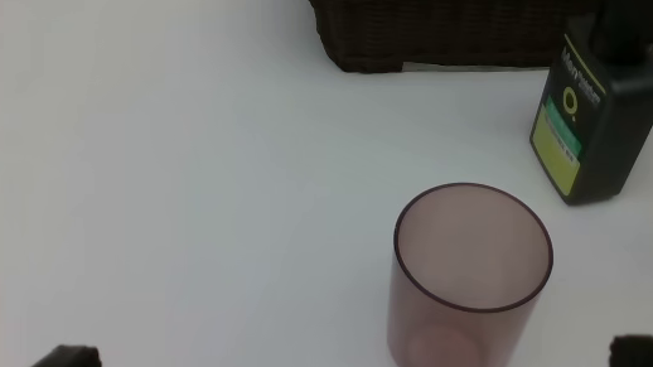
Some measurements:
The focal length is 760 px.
Estimate the position of the bottle with respect to the gripper's fingertips: three numbers x, y, z in m, camera axes x right, y down, z forward.

(0.136, -0.078, 0.268)

Along the camera's axes (x right, y down, z forward), how many m is the cup from the gripper's fingertips in x, in y, and in z? Make each value positive if it lies on that axis's positive side of the fingertips.

(0.066, 0.005, 0.255)

